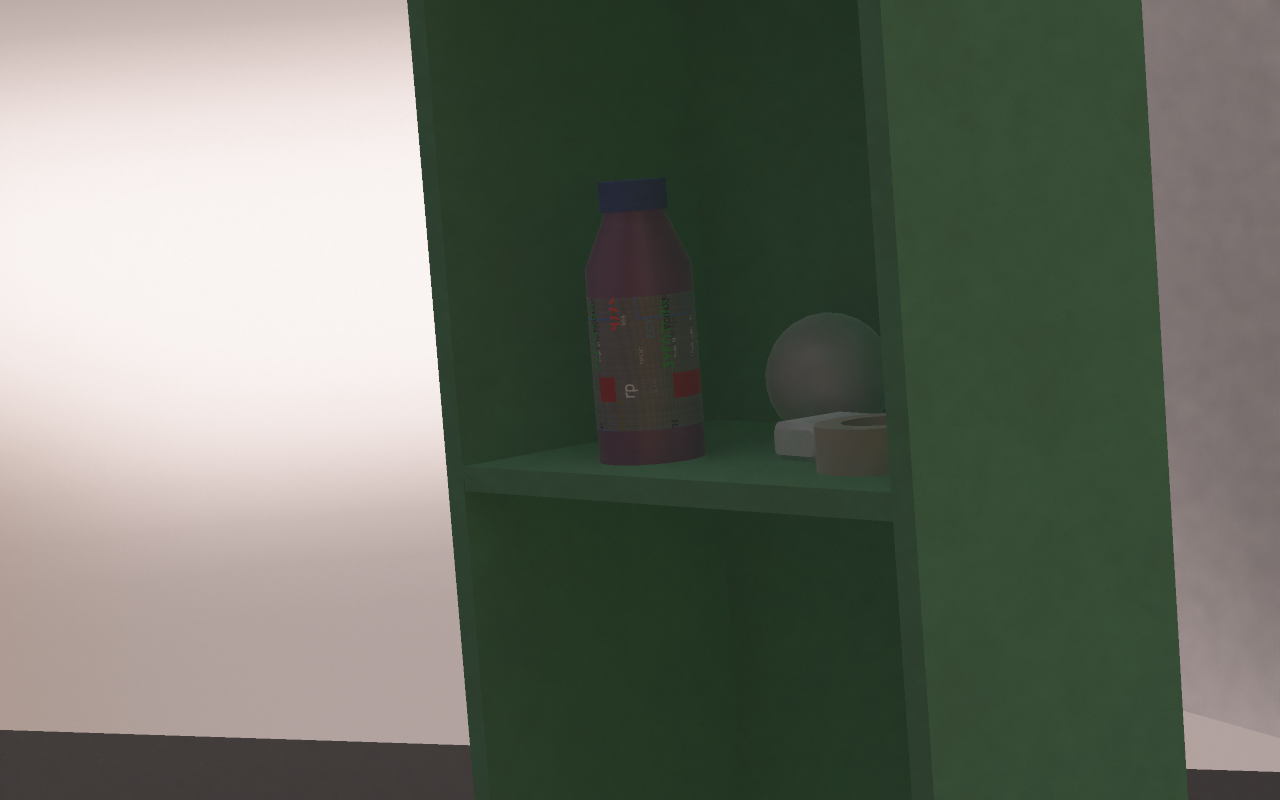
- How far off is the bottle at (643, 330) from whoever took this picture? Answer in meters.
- 1.23 m
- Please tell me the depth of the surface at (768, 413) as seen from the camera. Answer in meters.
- 1.36 m
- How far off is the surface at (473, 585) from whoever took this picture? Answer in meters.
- 1.29 m
